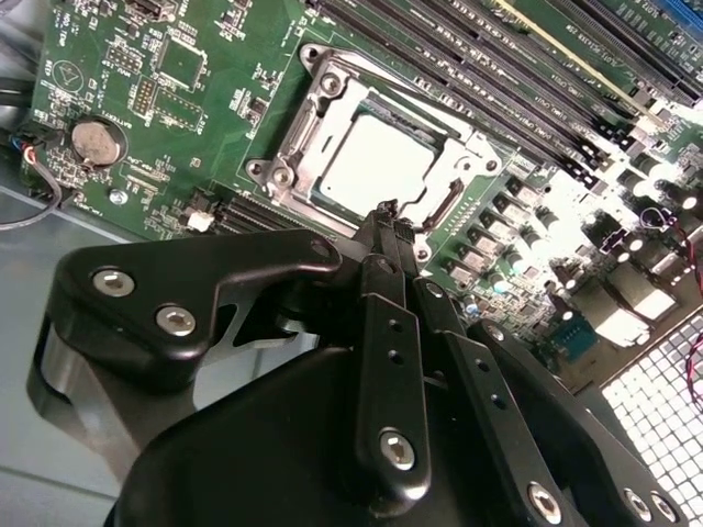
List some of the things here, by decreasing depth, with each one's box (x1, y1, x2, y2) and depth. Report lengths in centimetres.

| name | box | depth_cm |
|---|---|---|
| white metal mesh grille | [603, 313, 703, 527] | 20.6 |
| black RAM slot | [319, 2, 559, 164] | 19.6 |
| black RAM slot | [358, 0, 583, 152] | 18.9 |
| black RAM slot | [408, 0, 596, 128] | 18.6 |
| green motherboard | [33, 0, 703, 340] | 18.3 |
| black RAM slot | [547, 0, 699, 106] | 17.1 |
| black RAM slot | [571, 0, 703, 100] | 16.1 |

